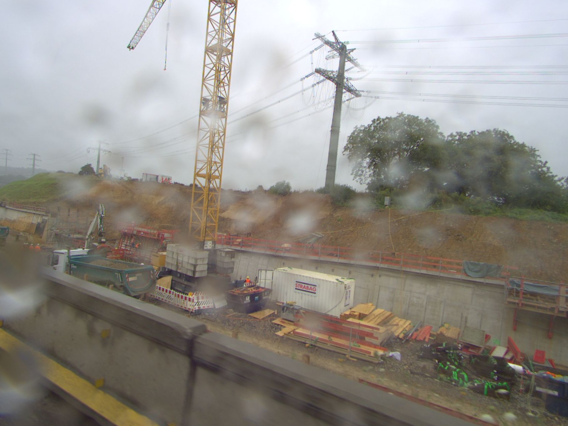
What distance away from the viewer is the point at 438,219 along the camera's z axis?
39.1 meters

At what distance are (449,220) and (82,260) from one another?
1379 inches

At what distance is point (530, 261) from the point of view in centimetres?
3070

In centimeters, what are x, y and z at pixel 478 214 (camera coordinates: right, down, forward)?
(2096, 24, 3921)

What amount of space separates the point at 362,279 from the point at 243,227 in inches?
1528

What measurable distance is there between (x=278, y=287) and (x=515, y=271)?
64.3 feet

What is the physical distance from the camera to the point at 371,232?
39.8 meters

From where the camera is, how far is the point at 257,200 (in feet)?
247

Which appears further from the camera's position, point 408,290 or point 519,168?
point 519,168

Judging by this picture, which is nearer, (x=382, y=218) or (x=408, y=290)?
(x=408, y=290)

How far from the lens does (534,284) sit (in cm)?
2589

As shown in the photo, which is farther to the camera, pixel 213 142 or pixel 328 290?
pixel 213 142

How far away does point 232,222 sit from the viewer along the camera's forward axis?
231 feet

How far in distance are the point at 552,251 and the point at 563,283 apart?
377 inches

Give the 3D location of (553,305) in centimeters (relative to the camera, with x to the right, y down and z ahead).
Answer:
(1772, 590, 2412)

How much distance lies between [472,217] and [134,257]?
135 ft

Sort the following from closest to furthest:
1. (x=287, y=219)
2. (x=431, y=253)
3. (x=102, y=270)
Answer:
(x=102, y=270) → (x=431, y=253) → (x=287, y=219)

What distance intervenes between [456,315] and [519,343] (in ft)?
13.8

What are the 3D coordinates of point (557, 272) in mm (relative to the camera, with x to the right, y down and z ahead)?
(21654, 4578, 29090)

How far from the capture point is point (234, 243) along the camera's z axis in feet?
143

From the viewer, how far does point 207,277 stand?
27.7 metres

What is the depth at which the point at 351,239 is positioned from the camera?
39233mm

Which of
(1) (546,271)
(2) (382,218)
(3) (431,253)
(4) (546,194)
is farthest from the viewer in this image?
(4) (546,194)
